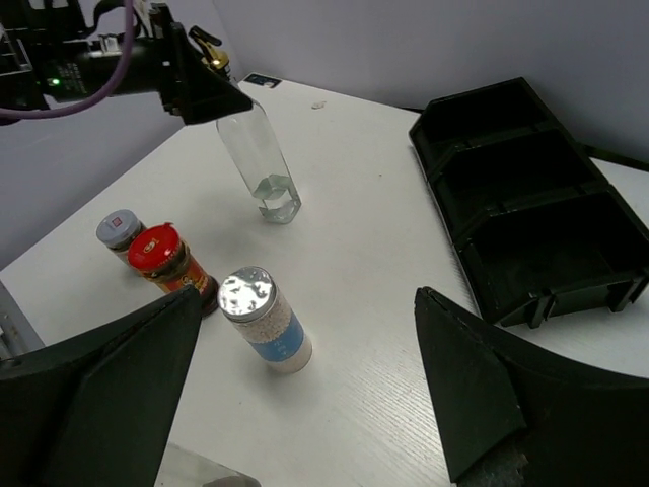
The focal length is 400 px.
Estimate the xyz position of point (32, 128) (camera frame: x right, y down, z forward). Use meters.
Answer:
(-0.539, -0.224, 0.725)

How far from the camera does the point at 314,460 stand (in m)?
0.41

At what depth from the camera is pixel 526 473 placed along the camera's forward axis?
0.07 m

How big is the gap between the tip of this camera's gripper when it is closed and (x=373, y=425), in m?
0.33

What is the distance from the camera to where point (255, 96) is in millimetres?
906

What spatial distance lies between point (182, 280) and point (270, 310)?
0.17 m

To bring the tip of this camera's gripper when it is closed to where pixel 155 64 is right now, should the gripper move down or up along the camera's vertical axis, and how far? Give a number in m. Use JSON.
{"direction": "up", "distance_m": 0.207}

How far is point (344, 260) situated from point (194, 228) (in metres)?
0.28

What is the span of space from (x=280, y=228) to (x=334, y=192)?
0.11 metres

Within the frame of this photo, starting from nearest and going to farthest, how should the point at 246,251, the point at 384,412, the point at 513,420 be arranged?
the point at 513,420 → the point at 384,412 → the point at 246,251

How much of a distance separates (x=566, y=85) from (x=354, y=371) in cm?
50.2

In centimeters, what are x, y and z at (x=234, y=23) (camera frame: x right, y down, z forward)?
(-20.5, -51.4, 89.6)

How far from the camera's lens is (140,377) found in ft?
0.33

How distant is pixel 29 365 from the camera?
0.07 metres

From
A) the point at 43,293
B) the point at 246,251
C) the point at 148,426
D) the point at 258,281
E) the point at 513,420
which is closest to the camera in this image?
the point at 513,420

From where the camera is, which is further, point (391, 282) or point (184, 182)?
point (184, 182)

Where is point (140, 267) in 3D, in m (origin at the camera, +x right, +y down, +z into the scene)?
(-0.217, 0.021, 0.466)

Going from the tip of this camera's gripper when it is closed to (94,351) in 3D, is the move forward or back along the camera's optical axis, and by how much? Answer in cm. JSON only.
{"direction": "back", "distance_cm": 6.6}

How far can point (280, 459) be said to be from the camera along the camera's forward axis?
1.391 ft

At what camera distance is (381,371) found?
456 mm

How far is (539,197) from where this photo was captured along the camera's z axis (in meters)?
0.46

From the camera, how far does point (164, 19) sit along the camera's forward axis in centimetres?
38.9

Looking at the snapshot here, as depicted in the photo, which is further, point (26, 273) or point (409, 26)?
point (26, 273)

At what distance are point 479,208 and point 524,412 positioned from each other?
531mm

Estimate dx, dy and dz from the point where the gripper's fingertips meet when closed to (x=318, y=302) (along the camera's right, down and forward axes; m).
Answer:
(-0.002, 0.055, 0.383)

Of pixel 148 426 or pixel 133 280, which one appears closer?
pixel 148 426
